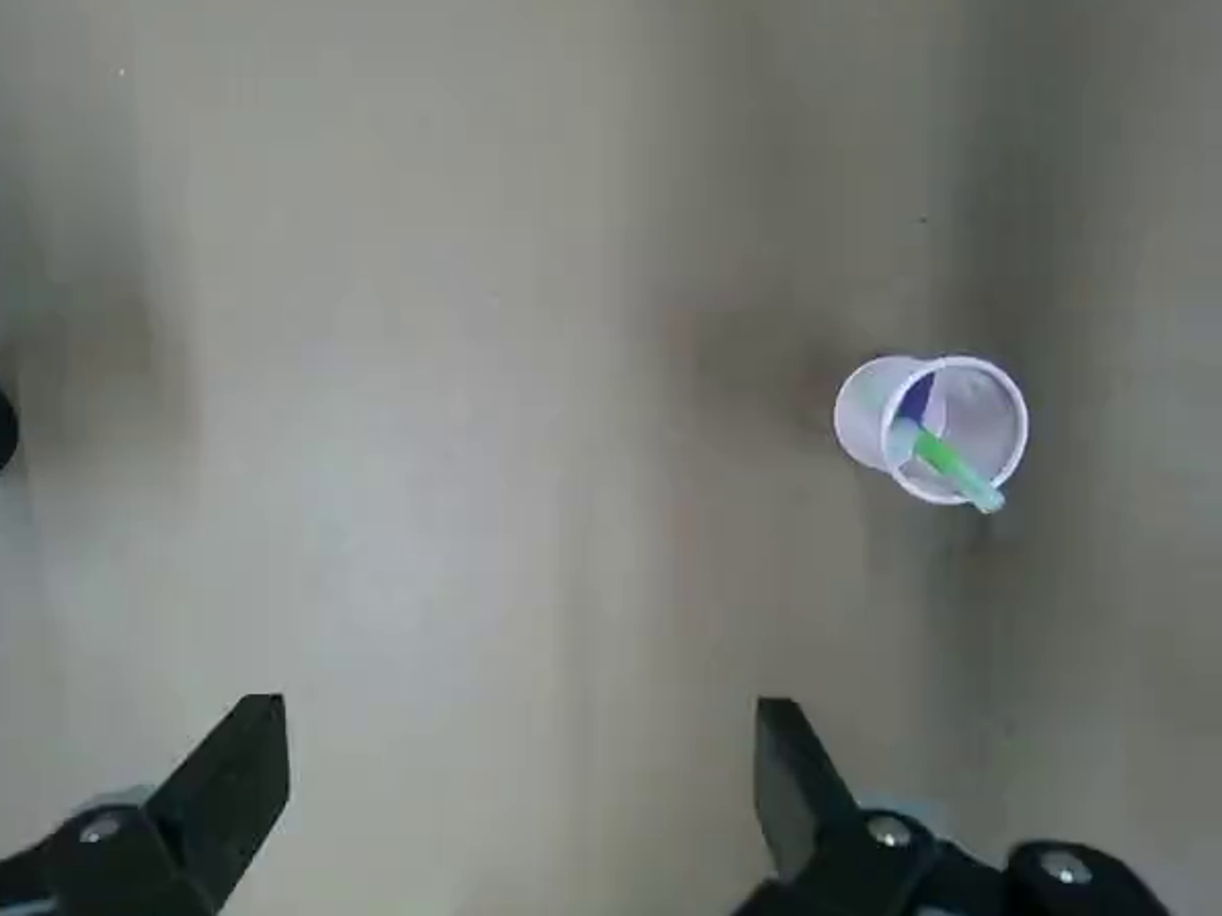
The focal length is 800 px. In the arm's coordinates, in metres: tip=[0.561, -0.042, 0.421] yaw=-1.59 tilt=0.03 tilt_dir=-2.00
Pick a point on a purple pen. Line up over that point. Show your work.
Purple pen: at (914, 401)
Going straight down, the gripper lands at: (549, 439)
Gap right in the picture ≈ 0.242 m
Gap up in the picture ≈ 0.031 m
Picture right, in the arm's axes = (cos(yaw), sin(yaw)) = (cos(-1.59), sin(-1.59)) = (-0.019, -1.000)
Picture up, in the arm's axes = (-sin(yaw), cos(yaw)) = (1.000, -0.019)
Move = gap right * picture right + gap up * picture up = 0.242 * (-0.019, -1.000) + 0.031 * (1.000, -0.019) = (0.026, -0.243) m
Target = tip + move = (0.561, -0.042) + (0.026, -0.243) = (0.587, -0.285) m
Length of the move = sqrt(0.026^2 + (-0.243)^2) = 0.244 m
Lined up already (within 0.02 m)? 0.244 >= 0.02, so no
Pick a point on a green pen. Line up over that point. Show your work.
Green pen: at (949, 459)
Going straight down, the gripper lands at: (549, 439)
Gap right in the picture ≈ 0.244 m
Gap up in the picture ≈ 0.000 m
Picture right, in the arm's axes = (cos(yaw), sin(yaw)) = (cos(-1.59), sin(-1.59)) = (-0.019, -1.000)
Picture up, in the arm's axes = (-sin(yaw), cos(yaw)) = (1.000, -0.019)
Move = gap right * picture right + gap up * picture up = 0.244 * (-0.019, -1.000) + 0.000 * (1.000, -0.019) = (-0.005, -0.244) m
Target = tip + move = (0.561, -0.042) + (-0.005, -0.244) = (0.556, -0.286) m
Length of the move = sqrt((-0.005)^2 + (-0.244)^2) = 0.244 m
Lined up already (within 0.02 m)? 0.244 >= 0.02, so no
